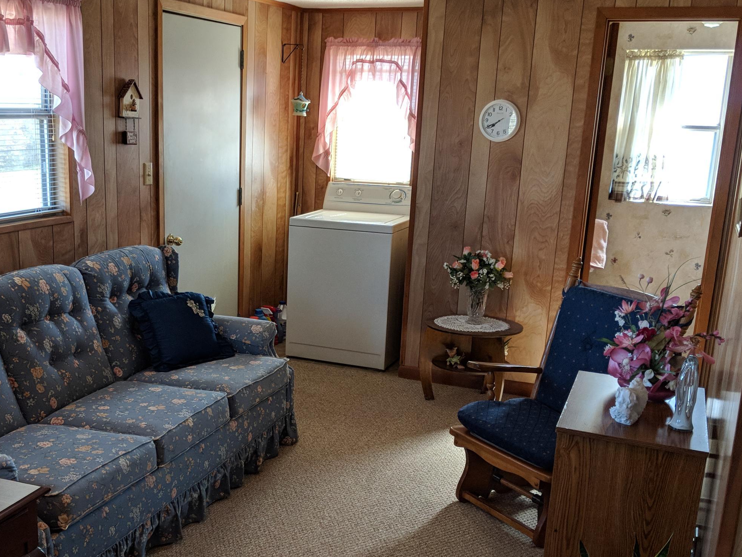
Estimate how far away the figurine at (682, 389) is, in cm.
246.9
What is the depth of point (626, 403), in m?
2.491
